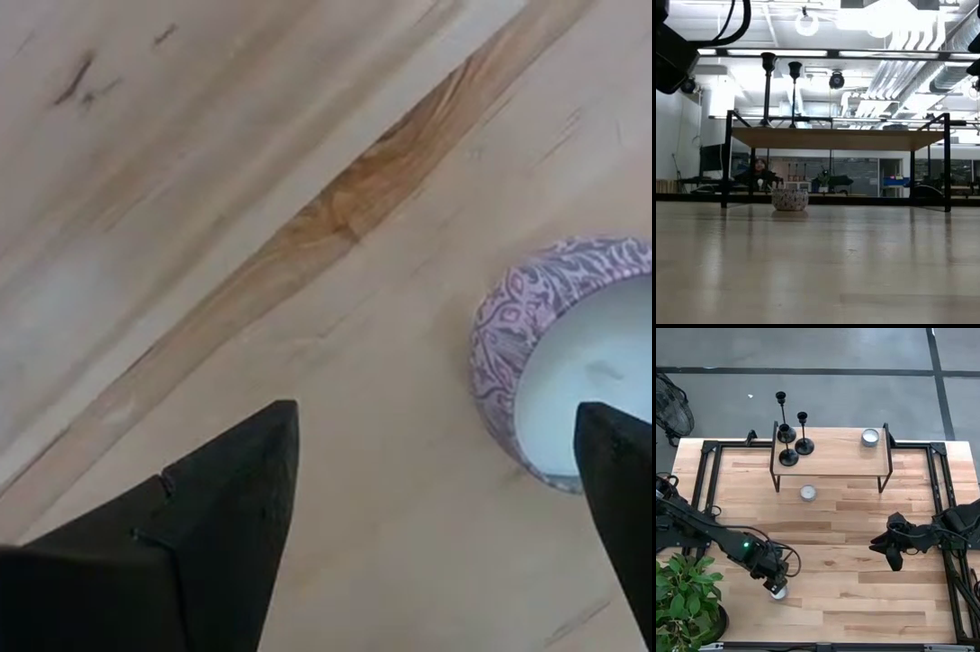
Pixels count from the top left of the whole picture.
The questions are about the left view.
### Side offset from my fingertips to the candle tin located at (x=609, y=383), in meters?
right: 0.044 meters

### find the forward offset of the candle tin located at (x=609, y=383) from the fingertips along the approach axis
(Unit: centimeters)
around 3.2 centimeters

